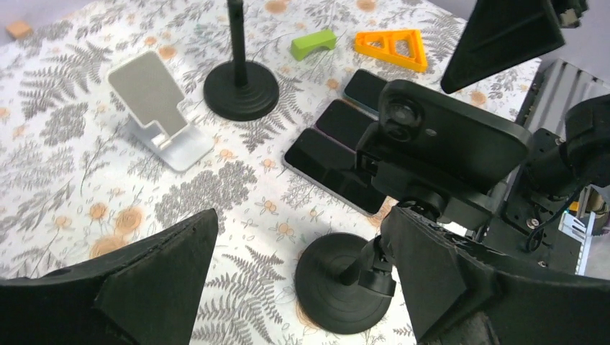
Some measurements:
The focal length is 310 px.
How far away from the viewer does the grey holder near (149,93) sit? A rough figure will do.
Answer: 34 centimeters
Along the direction of approach, how far does the floral table cover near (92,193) lie ahead of the tips? A rough figure will do.
Answer: 14 centimeters
Does the TCP fall short of the green block after 90 centimeters along its heading? Yes or no?
Answer: No
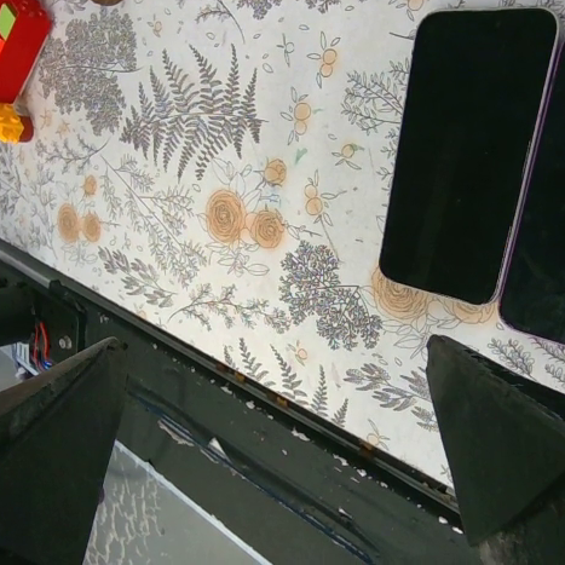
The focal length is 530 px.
How far away from the viewer does the floral table cover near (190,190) sit? A rough figure will do.
Answer: 41 centimeters
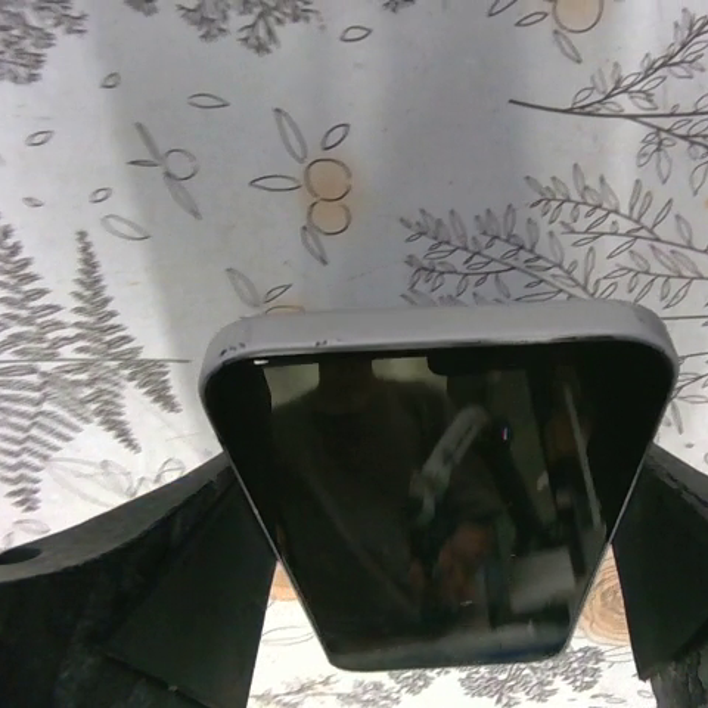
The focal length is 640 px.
How far away from the viewer does the fern-print cloth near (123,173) sit? A rough figure will do.
Answer: 13 centimeters
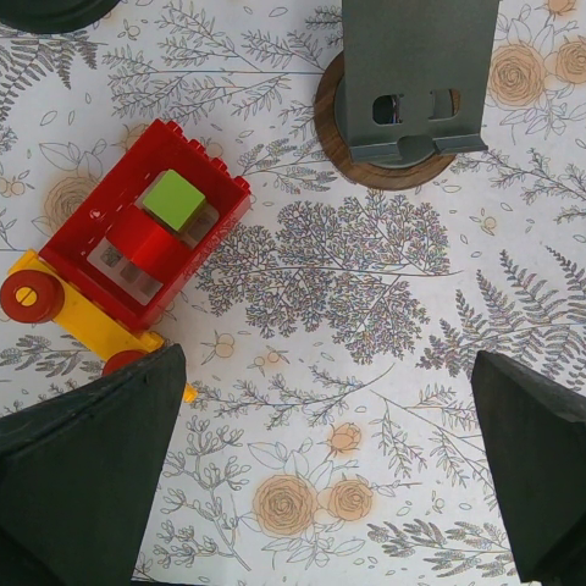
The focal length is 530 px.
How far away from the viewer does the green block sit? A rough figure will do.
Answer: 29 centimeters
